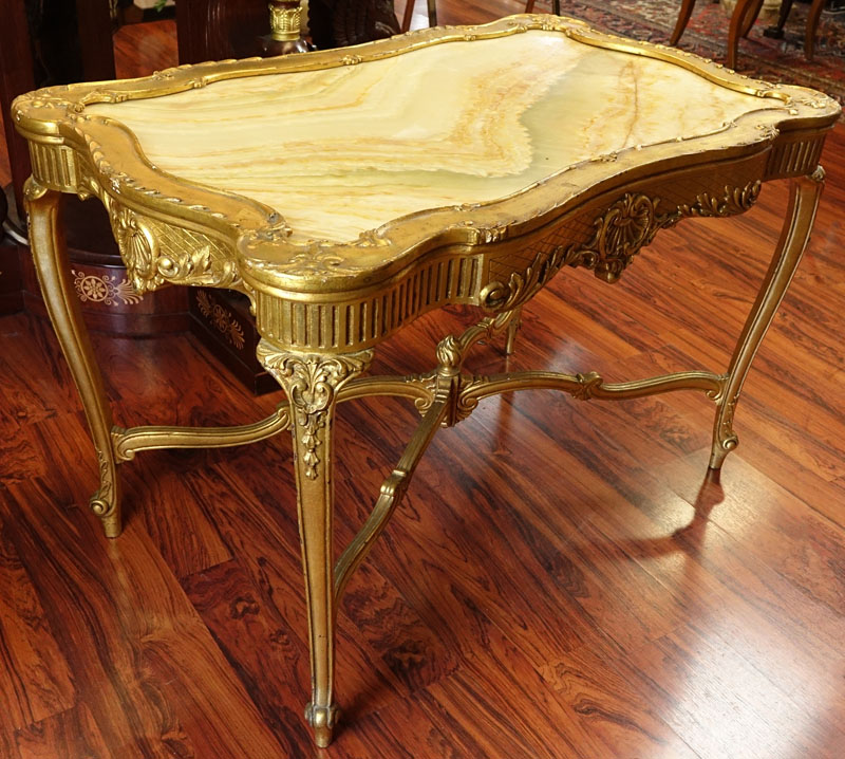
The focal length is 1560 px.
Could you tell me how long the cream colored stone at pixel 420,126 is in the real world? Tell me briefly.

End to end, the cream colored stone at pixel 420,126 spans about 1.07 meters.

